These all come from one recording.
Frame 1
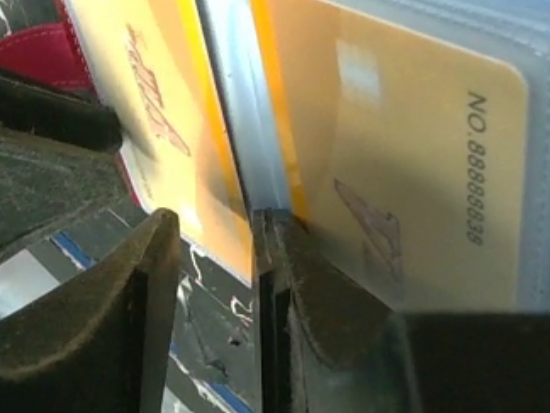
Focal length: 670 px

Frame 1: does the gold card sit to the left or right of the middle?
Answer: right
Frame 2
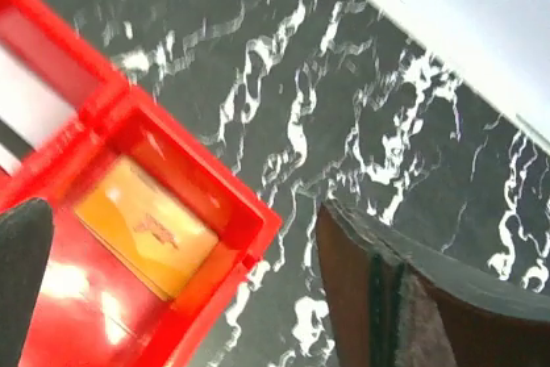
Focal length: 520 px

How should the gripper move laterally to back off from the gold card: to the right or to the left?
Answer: right
